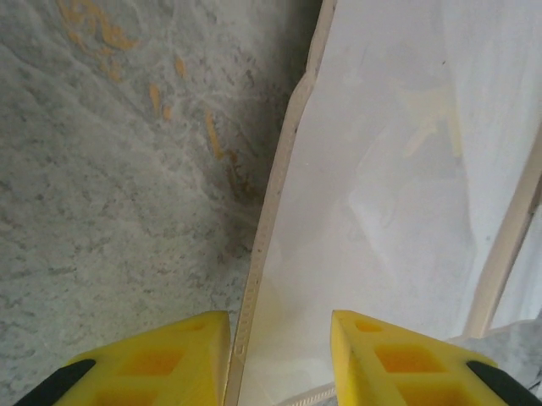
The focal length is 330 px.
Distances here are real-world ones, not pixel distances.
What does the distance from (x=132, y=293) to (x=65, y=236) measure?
0.073 ft

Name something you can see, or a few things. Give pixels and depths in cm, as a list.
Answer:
- folder (284,169): 10.3 cm

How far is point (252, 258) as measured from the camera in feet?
0.344

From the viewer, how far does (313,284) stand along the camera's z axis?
127 mm

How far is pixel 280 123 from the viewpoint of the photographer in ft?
0.321

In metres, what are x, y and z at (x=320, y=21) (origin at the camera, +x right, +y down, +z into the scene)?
(0.013, -0.053, 0.097)

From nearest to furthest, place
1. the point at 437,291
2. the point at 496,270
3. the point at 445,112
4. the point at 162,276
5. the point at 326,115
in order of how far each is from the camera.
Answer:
1. the point at 162,276
2. the point at 326,115
3. the point at 445,112
4. the point at 437,291
5. the point at 496,270

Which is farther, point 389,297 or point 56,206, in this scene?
point 389,297

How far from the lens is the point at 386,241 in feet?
0.497

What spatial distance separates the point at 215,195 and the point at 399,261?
111 millimetres

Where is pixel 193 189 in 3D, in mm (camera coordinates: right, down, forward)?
(-21, -4, 86)

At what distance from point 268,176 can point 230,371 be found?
0.067 m

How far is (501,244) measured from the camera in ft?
0.833

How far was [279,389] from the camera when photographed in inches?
5.16

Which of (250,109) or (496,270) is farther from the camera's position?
(496,270)

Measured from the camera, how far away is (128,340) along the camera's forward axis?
7.1 cm

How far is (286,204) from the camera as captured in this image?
10.8cm

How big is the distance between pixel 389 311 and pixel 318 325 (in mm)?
55
